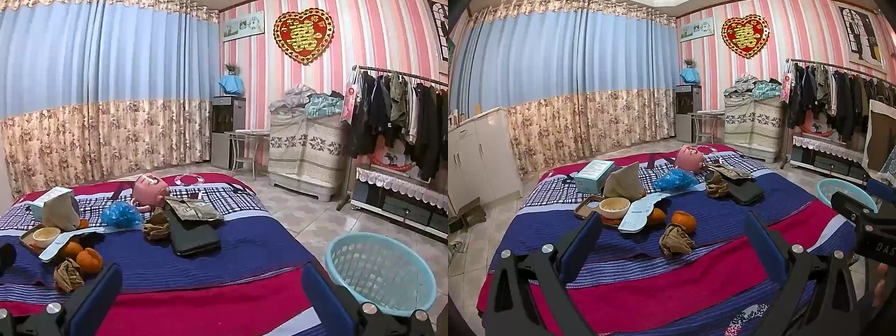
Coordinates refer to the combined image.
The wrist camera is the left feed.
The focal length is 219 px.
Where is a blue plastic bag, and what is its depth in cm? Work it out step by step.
Pixel: (122, 214)
Opposite edges: (121, 200), (121, 228)
Apparent span = 228 - 200 = 28 px
True span ~ 5.6 cm
Depth = focal length * true span / apparent span = 219 * 5.6 / 28 = 43.8 cm
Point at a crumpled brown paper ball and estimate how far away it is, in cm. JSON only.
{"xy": [69, 275], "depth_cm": 23.9}
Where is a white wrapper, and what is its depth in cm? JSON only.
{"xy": [59, 244], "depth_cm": 29.7}
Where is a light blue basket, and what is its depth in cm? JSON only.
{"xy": [381, 272], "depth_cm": 37.3}
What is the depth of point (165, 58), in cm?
238.9
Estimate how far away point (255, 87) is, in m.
2.659
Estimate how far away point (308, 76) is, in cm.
207.3
